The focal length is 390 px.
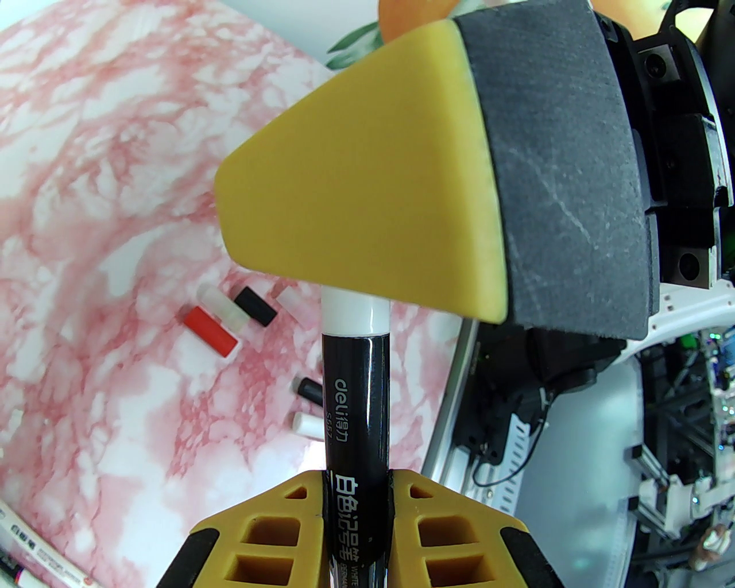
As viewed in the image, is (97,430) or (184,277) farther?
(184,277)

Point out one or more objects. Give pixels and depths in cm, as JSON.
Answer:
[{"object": "black-barrelled pen", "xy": [356, 397], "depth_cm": 7.9}]

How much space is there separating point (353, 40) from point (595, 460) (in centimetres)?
72.3

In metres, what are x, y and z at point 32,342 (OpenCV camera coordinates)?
(-0.209, 0.030, 0.177)

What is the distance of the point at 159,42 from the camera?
332mm

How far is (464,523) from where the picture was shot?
68 mm

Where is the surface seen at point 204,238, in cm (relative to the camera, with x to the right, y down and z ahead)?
(-11.7, -4.4, 28.1)

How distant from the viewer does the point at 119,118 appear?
27.2cm

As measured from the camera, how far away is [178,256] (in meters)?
0.263

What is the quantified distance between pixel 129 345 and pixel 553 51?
260mm

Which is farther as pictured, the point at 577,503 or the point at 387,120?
the point at 577,503

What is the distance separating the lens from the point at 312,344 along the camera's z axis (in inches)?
11.71

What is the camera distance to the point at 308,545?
61 mm

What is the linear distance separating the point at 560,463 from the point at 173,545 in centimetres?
44.6

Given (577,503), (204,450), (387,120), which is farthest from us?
(577,503)

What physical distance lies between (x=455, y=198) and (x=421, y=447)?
31.2cm

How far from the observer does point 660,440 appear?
6.990 feet

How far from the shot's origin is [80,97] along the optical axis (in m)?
0.253
